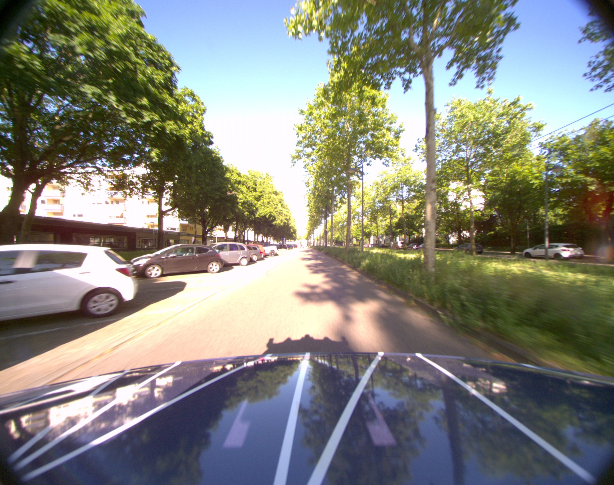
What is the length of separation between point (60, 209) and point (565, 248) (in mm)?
80425

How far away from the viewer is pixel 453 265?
8098 mm

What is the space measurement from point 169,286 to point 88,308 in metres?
4.10

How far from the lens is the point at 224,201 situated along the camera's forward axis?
19.2 meters

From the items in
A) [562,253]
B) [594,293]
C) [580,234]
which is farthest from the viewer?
[580,234]

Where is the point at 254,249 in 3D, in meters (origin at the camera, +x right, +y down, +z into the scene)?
(-4.74, 0.42, 19.02)

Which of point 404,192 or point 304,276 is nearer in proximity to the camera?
point 304,276

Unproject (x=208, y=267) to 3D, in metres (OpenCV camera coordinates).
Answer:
(-5.01, 1.13, 10.81)

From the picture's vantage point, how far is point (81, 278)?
14.2ft

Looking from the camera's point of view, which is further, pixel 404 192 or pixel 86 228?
pixel 404 192

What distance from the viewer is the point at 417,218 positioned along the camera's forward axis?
45998mm

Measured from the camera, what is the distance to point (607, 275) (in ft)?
28.7

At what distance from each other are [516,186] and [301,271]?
30243 mm

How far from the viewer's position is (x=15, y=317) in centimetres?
375

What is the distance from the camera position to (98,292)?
443 cm

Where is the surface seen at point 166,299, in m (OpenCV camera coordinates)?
(-4.32, 1.65, 6.56)

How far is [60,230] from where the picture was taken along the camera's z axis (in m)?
22.1

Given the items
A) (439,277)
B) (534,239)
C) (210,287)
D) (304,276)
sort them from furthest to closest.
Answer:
1. (534,239)
2. (304,276)
3. (210,287)
4. (439,277)

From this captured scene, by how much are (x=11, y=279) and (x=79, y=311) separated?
158 centimetres

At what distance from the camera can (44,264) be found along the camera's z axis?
4.64 metres

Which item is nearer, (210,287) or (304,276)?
(210,287)

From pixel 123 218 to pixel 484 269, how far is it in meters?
60.7

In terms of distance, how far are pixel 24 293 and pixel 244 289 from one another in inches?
203
